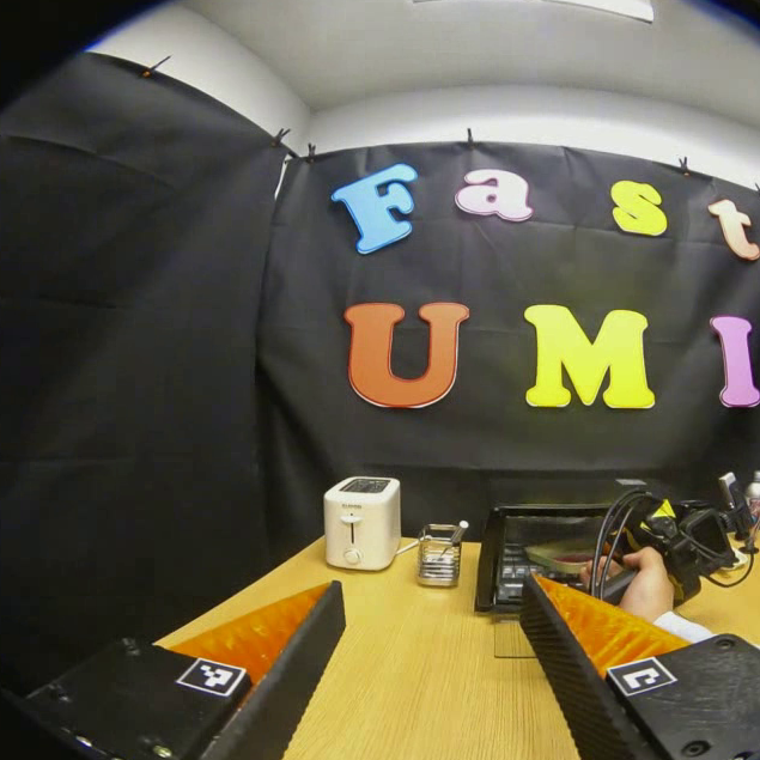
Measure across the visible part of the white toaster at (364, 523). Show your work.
Actual span ≈ 12.6 cm
Endpoints: (324, 523), (399, 523)
Apparent span = 399 − 324 = 75 px
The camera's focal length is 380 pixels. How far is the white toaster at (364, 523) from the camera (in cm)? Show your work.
Distance from the camera = focal length × actual span / apparent span = 380 × 12.6 / 75 = 63.8 cm
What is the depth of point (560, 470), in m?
0.84
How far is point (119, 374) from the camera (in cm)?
53.5
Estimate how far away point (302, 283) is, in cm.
88.2
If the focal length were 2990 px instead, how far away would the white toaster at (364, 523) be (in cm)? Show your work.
Distance from the camera = focal length × actual span / apparent span = 2990 × 12.6 / 75 = 502.3 cm
